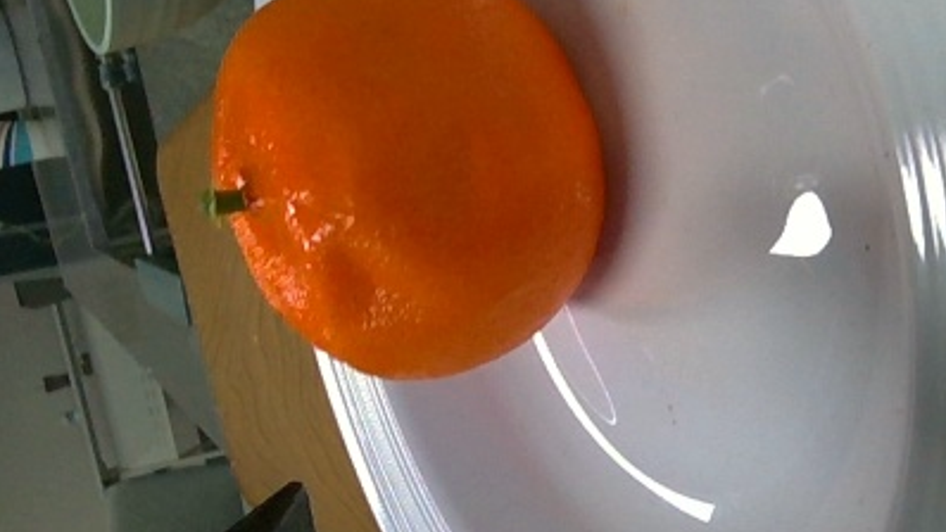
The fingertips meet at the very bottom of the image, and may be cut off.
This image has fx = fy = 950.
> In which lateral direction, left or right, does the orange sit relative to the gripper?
Left.
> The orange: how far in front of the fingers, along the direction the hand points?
0.057 metres.
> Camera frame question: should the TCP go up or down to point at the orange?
Up.
